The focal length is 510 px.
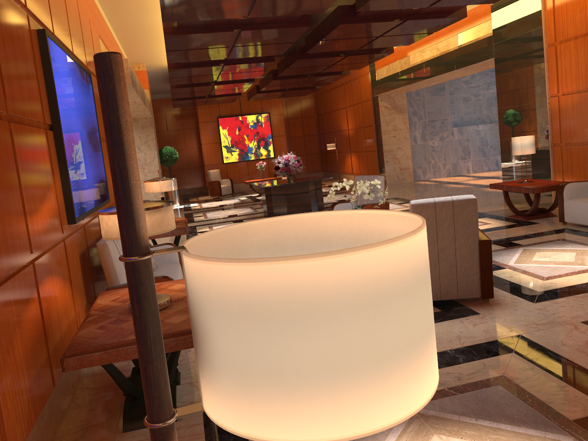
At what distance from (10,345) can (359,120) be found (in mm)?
15458

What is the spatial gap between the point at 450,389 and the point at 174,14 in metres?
5.23

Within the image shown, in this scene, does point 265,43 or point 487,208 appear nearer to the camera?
point 265,43

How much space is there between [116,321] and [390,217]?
274cm

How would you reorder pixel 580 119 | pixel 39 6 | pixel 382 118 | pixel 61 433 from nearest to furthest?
pixel 61 433 → pixel 39 6 → pixel 580 119 → pixel 382 118

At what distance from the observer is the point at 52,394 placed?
3083 mm

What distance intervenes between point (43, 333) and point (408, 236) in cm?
294

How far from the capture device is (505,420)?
265 centimetres

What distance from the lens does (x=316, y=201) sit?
1147 cm

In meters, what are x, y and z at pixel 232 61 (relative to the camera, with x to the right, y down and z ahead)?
(-1.24, -2.82, 10.32)

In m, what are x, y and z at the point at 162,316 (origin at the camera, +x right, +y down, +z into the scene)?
(-0.80, 0.70, 3.08)

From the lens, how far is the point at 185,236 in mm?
10024

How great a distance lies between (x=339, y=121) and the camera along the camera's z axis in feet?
62.6

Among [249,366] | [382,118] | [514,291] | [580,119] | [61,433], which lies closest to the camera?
[249,366]

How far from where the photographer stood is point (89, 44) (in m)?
6.28

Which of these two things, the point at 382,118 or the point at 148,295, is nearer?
the point at 148,295

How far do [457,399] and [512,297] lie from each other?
6.22 feet

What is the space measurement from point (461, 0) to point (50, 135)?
19.2 feet

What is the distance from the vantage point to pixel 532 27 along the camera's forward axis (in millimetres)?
8455

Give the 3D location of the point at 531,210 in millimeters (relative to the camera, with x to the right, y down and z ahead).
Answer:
(3604, 156, 7722)

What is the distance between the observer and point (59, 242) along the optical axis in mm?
3626

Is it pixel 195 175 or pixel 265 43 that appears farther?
pixel 195 175

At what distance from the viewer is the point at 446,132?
1607cm
